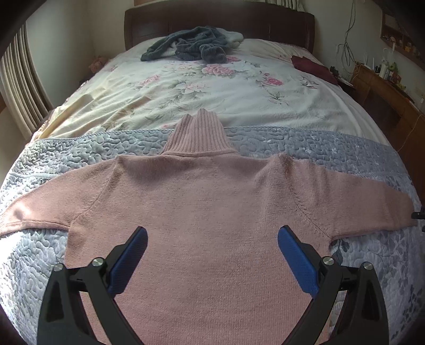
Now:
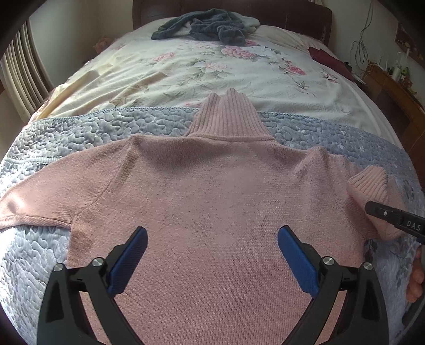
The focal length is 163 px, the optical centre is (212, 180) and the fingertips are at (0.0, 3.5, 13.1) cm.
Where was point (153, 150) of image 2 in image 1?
[134, 167]
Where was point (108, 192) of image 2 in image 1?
[98, 201]
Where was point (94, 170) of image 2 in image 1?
[88, 184]
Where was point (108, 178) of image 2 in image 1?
[98, 190]
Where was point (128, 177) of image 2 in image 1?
[114, 189]
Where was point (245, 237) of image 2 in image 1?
[201, 236]
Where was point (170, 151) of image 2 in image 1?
[146, 168]
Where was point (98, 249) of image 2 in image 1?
[89, 245]
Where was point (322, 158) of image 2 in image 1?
[281, 164]
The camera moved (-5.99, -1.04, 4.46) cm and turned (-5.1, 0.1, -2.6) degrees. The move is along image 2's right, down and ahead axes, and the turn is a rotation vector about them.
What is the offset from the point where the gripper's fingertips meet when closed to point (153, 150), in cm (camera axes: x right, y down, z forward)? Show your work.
Match in image 1: (134, 167)
Lens distortion: too large to triangulate
Depth ≈ 25.6 cm
Right of the camera ≈ -9.7 cm
Down from the camera ≈ -5.0 cm
From the fingertips = (right, down, depth) - fingertips = (-9.7, -5.0, 25.6) - (0.0, 3.5, 13.1) = (-9.7, -8.5, 12.5) cm
Between the fingers? no
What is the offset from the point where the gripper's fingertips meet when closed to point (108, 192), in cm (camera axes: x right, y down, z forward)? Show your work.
Match in image 1: (98, 201)
Lens distortion: too large to triangulate
Depth ≈ 21.6 cm
Right of the camera ≈ -16.2 cm
Down from the camera ≈ 1.8 cm
From the fingertips = (right, down, depth) - fingertips = (-16.2, 1.8, 21.6) - (0.0, 3.5, 13.1) = (-16.2, -1.7, 8.5) cm
Between the fingers? no
